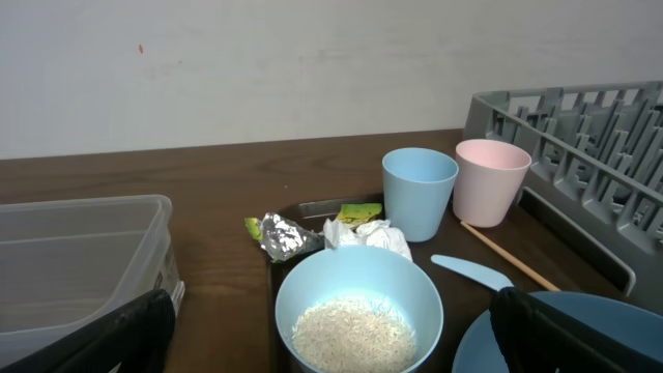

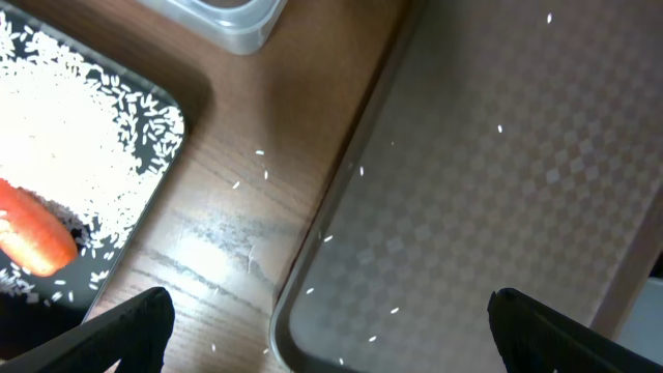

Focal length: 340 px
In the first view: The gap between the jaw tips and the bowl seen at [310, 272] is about 7.3 inches.
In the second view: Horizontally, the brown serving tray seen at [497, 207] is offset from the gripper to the right.
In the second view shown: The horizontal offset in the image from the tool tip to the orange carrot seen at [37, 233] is 7.2 inches left.
